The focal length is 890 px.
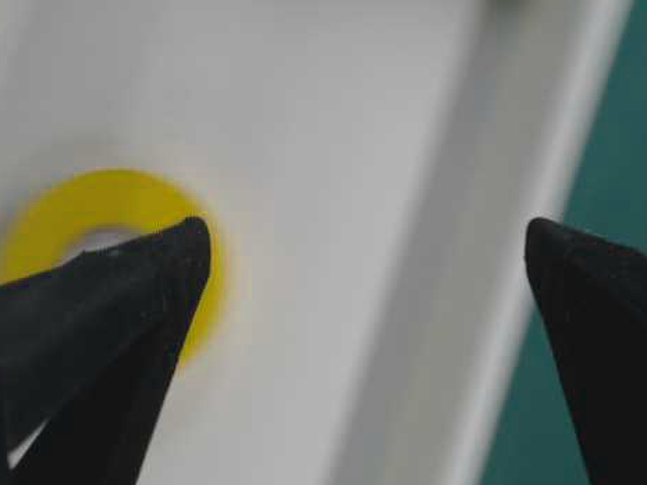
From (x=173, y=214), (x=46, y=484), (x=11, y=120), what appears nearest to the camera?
(x=46, y=484)

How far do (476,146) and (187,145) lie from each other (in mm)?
103

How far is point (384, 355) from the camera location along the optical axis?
12.28 inches

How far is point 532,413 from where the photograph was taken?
0.311 m

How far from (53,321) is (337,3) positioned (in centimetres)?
23.4

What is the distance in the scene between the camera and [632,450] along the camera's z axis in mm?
127

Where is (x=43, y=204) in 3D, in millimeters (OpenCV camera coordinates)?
(-92, -12, 293)

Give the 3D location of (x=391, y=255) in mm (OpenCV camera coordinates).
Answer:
(24, 4, 313)

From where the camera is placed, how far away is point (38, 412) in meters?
0.100

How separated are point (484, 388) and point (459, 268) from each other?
0.159 feet

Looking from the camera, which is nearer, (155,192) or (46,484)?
(46,484)

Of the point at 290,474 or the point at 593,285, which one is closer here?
the point at 593,285

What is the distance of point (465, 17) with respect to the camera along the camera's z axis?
0.317m

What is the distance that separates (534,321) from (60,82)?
0.189 metres

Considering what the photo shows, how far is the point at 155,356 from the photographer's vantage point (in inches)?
5.62

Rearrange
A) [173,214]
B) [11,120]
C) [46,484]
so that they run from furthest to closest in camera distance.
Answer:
[11,120] → [173,214] → [46,484]

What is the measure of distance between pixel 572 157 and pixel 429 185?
5.3 cm

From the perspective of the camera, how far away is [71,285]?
0.121m

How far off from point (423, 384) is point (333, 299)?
4.3 centimetres

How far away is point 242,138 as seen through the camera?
31.5 cm

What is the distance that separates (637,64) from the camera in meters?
0.317

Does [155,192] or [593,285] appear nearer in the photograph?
[593,285]

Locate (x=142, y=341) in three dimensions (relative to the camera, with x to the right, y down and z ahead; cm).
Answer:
(-2.9, 1.6, 14.3)
